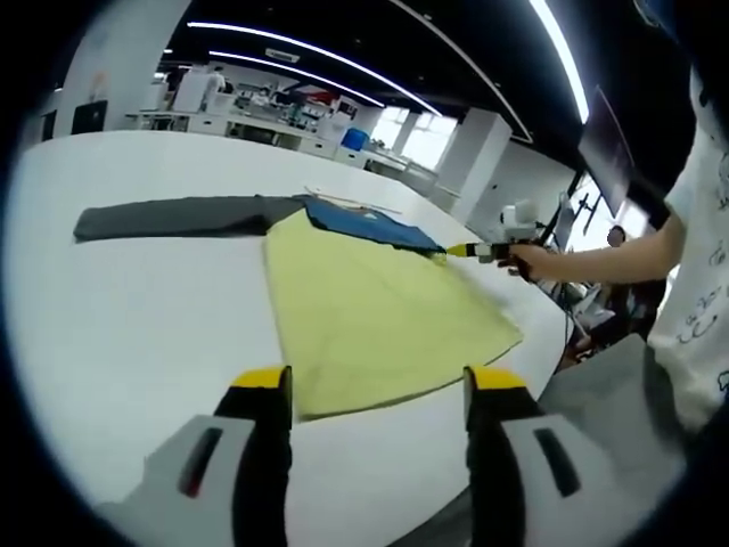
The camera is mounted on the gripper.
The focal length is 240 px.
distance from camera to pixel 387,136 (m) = 6.27
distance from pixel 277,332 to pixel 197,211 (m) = 0.23
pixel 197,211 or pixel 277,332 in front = pixel 277,332
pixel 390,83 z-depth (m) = 4.46
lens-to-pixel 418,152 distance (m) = 5.79
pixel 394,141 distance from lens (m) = 6.19
